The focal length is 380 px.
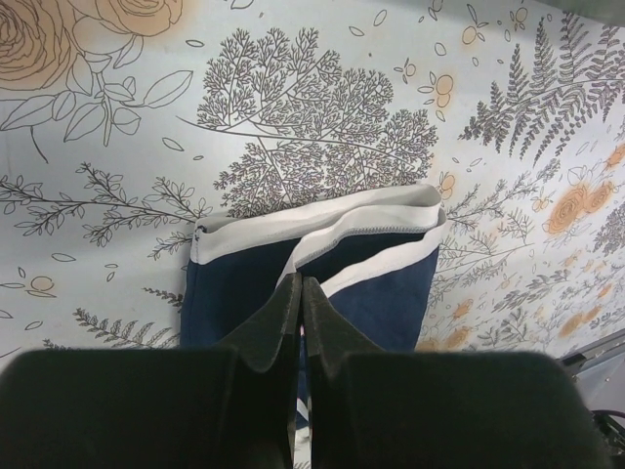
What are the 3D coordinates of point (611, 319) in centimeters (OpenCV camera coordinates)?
(41.9, 11.2, 51.7)

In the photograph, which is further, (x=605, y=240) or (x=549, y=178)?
(x=605, y=240)

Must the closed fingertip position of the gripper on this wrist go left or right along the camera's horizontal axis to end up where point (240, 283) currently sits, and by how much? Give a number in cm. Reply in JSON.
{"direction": "left", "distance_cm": 3.0}

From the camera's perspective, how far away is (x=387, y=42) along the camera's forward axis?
165 millimetres

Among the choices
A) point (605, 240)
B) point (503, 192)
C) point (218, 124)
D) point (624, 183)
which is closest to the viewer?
point (218, 124)

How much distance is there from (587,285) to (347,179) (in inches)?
14.65

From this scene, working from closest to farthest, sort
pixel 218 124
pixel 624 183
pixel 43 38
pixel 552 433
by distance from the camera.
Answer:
pixel 552 433 < pixel 43 38 < pixel 218 124 < pixel 624 183

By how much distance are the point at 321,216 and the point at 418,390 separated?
15.7 cm

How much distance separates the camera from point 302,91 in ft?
0.522

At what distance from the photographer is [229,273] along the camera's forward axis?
0.180 metres

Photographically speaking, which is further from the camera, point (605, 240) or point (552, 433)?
point (605, 240)

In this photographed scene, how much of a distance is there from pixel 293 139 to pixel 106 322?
118 millimetres

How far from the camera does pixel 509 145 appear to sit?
0.775ft

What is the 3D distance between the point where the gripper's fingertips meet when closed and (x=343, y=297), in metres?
0.065

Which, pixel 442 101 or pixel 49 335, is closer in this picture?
pixel 49 335

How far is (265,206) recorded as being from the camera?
0.180 meters

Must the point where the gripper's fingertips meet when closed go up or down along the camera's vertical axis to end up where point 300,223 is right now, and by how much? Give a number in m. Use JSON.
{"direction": "up", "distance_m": 0.025}

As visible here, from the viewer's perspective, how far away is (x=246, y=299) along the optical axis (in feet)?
0.640

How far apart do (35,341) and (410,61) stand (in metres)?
0.207

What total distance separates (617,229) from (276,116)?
0.388 m

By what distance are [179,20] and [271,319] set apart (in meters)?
0.104

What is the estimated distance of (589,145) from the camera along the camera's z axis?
276mm

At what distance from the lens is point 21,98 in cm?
11.9

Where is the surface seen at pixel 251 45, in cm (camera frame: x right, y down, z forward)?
(-2.0, -7.1, 14.1)

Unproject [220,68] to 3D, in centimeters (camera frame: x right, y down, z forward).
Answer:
(-3.1, -6.2, 14.1)

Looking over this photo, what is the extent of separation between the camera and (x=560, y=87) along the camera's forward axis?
230mm

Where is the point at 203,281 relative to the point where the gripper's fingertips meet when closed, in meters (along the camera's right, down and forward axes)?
(-0.045, 0.002, 0.025)
